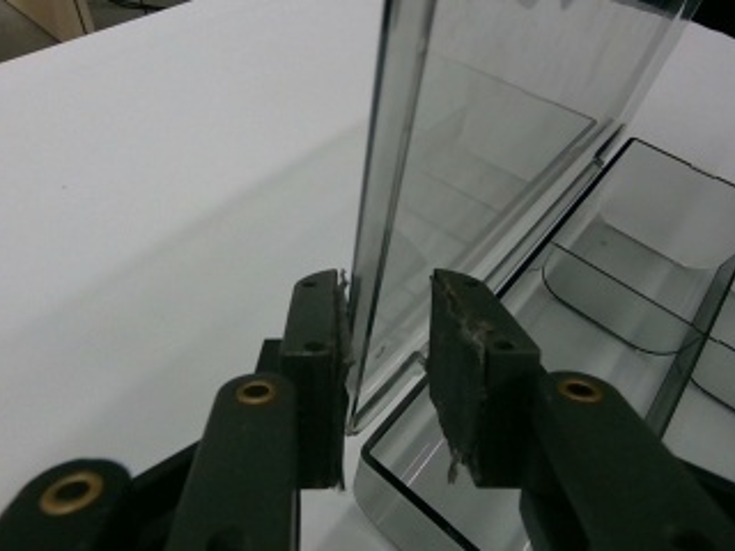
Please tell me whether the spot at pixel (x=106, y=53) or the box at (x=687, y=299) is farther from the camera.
spot at pixel (x=106, y=53)
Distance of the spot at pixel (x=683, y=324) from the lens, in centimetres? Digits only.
21.2
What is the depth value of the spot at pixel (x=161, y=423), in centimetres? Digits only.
16.2
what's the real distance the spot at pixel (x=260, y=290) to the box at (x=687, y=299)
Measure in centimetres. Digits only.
18.5
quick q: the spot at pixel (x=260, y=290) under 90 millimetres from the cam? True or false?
False.
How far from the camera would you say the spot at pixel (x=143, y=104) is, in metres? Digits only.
0.276
